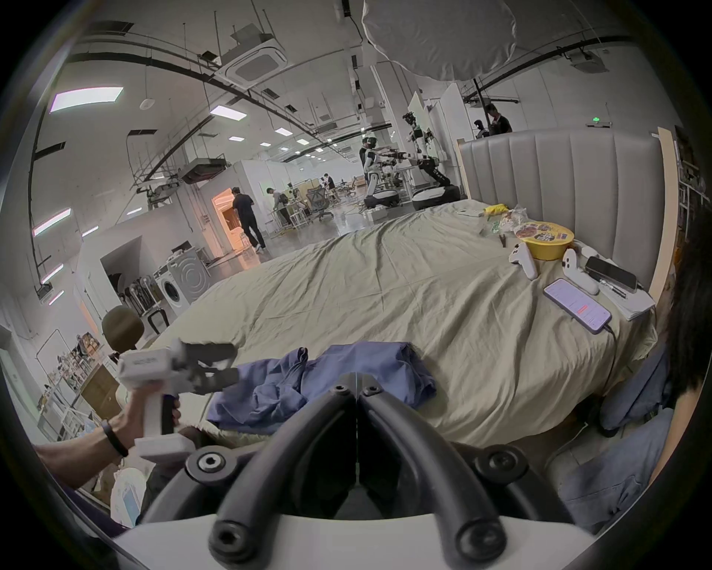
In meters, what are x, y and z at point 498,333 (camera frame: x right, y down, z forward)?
(0.252, 0.086, 0.311)

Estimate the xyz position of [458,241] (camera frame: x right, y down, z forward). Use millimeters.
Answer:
(358, -153, 673)

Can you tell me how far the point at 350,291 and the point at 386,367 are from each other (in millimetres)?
365

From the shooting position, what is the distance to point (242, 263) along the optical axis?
4.585 m

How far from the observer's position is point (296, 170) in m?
6.606

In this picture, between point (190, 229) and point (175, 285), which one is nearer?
point (175, 285)

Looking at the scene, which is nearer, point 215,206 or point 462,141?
point 462,141

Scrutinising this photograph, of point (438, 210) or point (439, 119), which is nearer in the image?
point (438, 210)

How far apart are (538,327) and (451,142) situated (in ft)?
12.142

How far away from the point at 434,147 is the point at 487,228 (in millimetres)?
2652

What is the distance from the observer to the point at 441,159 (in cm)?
306.6

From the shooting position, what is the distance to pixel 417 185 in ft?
15.615

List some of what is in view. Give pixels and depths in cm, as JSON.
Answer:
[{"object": "bed", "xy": [385, 293], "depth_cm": 54.7}]

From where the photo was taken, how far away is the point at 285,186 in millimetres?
6723

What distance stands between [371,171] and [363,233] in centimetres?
340.1

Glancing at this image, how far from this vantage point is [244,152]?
19.902ft

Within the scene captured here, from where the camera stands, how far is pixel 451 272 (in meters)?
0.525

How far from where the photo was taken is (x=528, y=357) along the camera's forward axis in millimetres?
247
